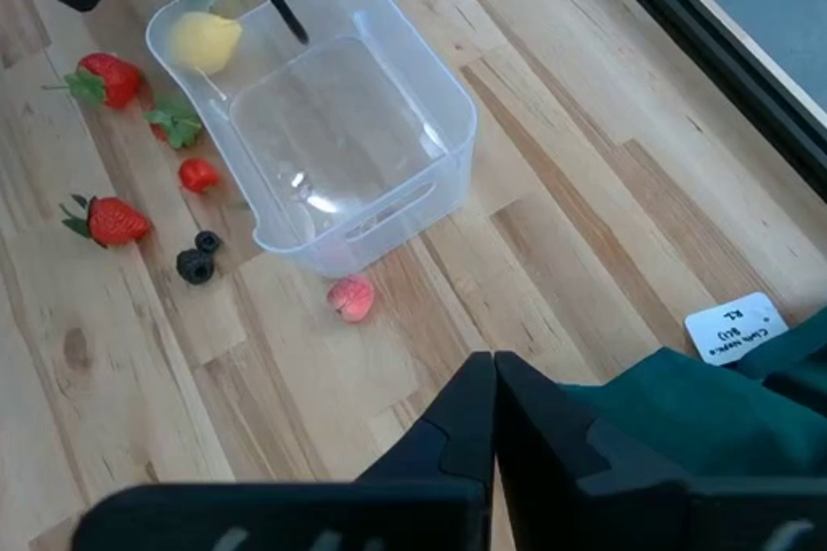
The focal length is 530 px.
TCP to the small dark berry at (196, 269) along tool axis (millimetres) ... 244
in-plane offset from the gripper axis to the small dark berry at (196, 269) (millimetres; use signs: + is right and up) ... (-182, -60)
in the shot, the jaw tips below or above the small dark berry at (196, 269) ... below
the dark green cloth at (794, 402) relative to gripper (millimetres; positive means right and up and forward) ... (+169, -94, +133)
